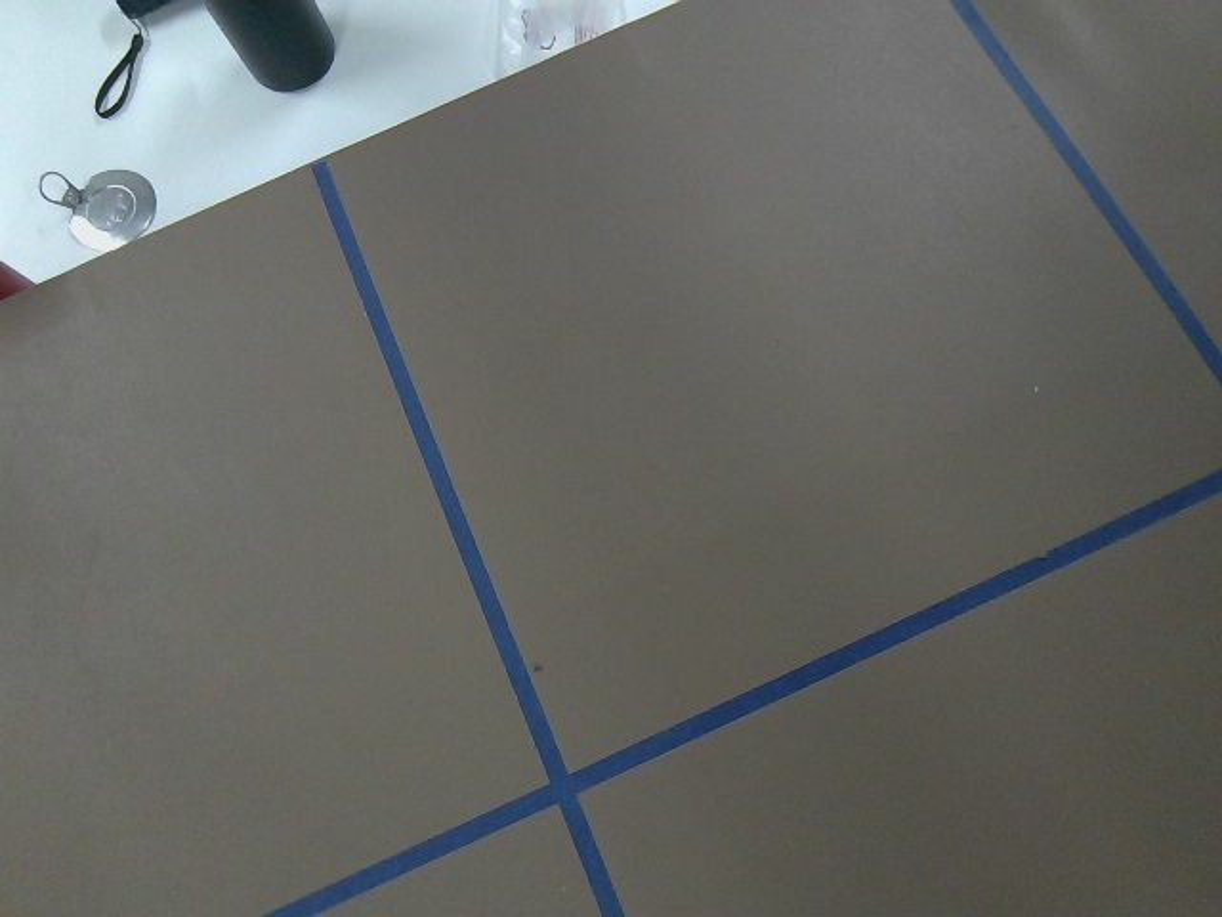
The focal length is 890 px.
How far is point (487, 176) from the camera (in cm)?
54.2
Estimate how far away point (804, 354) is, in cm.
49.2
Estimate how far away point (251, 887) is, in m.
0.444
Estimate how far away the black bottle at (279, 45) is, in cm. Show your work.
True size ≈ 7.4 cm
Opposite edges: (233, 45), (333, 45)
Apparent size = 333 - 233 = 100 px
Distance = focal length * true size / apparent size = 890 * 7.4 / 100 = 65.9 cm
